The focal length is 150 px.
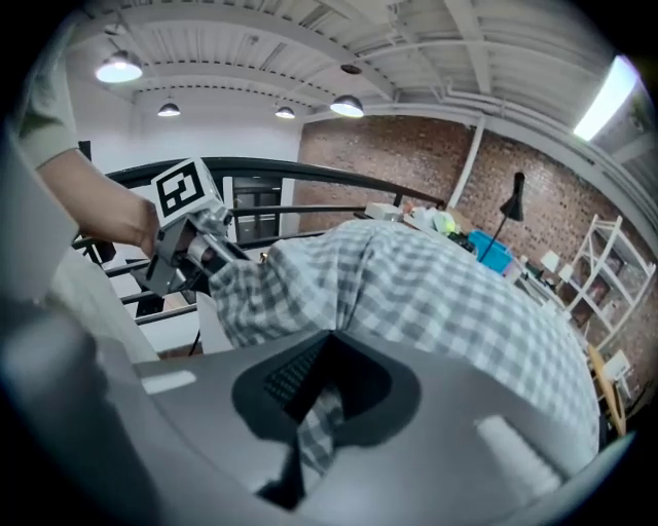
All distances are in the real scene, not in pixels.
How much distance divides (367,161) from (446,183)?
188.2cm

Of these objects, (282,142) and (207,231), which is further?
(282,142)

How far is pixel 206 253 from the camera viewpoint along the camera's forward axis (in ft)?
0.474

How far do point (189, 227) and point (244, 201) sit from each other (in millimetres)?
6575

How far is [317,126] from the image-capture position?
4.385 meters

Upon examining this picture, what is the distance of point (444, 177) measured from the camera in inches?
83.95

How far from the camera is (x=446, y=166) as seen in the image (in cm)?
205.2

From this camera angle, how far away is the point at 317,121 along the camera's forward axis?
14.213ft

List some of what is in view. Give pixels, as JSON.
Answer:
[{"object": "checked hem", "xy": [321, 425]}]

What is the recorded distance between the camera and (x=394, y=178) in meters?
2.880

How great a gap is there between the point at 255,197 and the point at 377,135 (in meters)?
4.942

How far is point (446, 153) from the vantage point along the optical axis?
6.504ft

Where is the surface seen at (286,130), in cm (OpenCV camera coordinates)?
(-162.2, -453.0, 460.0)

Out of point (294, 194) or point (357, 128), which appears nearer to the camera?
point (357, 128)

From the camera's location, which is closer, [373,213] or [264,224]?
[373,213]

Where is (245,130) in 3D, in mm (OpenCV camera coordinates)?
(-2759, -4019, 3787)

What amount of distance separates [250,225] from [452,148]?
6755 mm

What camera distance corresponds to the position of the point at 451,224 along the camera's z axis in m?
0.629
